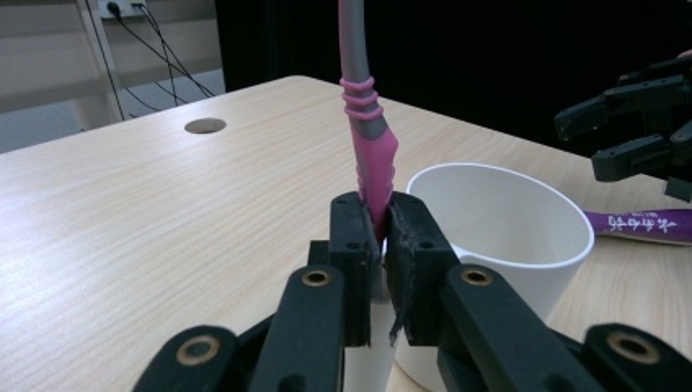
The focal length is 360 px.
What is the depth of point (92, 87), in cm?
141.1
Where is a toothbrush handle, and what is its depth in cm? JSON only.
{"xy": [656, 224], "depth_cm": 26.9}
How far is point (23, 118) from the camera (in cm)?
160.5
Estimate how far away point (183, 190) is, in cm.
32.0
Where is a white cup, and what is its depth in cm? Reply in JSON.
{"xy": [518, 231], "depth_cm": 18.2}
